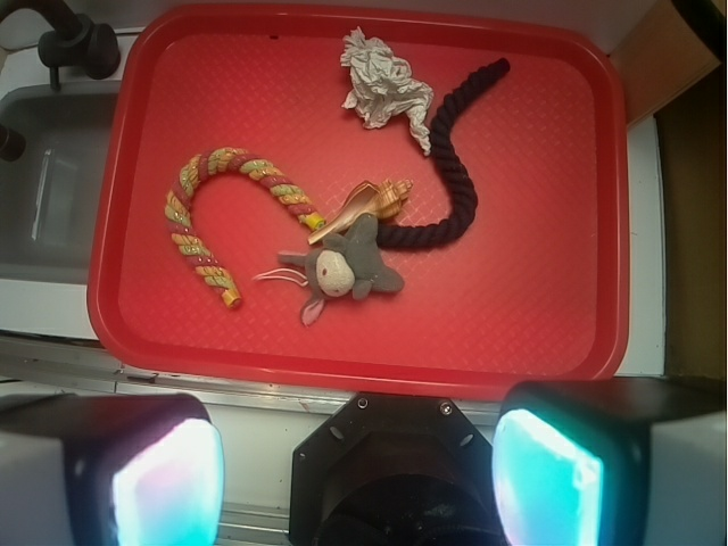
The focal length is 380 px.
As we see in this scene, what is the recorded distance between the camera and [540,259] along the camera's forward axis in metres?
0.29

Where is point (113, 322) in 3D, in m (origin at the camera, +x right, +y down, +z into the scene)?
(-0.179, 0.034, 0.281)

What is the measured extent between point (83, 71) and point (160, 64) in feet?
0.26

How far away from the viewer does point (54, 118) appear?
1.021ft

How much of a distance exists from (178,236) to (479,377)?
0.818 feet

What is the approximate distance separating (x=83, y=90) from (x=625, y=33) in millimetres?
463

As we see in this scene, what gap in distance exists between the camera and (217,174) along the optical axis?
0.29 meters

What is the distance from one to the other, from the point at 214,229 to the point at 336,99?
143mm

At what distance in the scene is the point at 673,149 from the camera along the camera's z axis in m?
0.28

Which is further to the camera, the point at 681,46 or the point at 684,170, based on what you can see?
the point at 684,170

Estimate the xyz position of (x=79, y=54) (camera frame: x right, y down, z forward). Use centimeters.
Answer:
(-22.3, -18.8, 28.7)

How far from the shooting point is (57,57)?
0.29 meters

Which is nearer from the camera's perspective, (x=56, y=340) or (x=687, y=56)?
(x=687, y=56)

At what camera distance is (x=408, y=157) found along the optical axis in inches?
11.62

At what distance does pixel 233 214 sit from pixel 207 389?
137 millimetres

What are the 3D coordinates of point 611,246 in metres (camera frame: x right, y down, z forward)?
(0.203, -0.025, 0.277)

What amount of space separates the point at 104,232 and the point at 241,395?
0.17 m

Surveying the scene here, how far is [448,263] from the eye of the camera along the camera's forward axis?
28.6 cm

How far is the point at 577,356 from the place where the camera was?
10.93 inches

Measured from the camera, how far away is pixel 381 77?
0.853 feet
